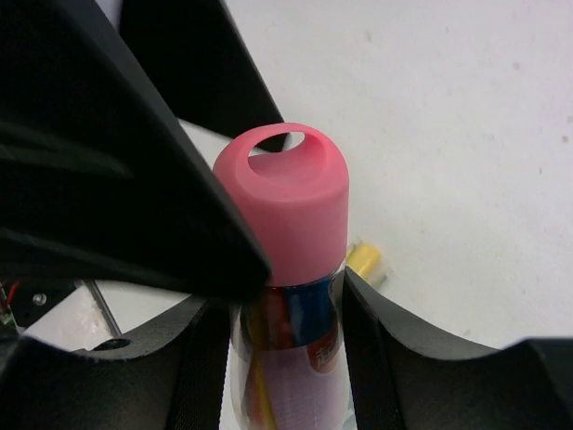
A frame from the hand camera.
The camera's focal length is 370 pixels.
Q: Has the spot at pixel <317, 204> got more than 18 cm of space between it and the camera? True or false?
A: false
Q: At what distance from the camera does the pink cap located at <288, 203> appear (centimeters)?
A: 9.3 cm
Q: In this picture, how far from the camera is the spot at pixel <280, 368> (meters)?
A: 0.116 m
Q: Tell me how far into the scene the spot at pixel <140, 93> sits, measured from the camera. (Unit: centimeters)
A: 5.5 cm
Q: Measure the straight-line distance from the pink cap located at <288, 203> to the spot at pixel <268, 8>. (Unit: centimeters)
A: 54.4 cm
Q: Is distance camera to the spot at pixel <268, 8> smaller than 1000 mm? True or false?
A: true
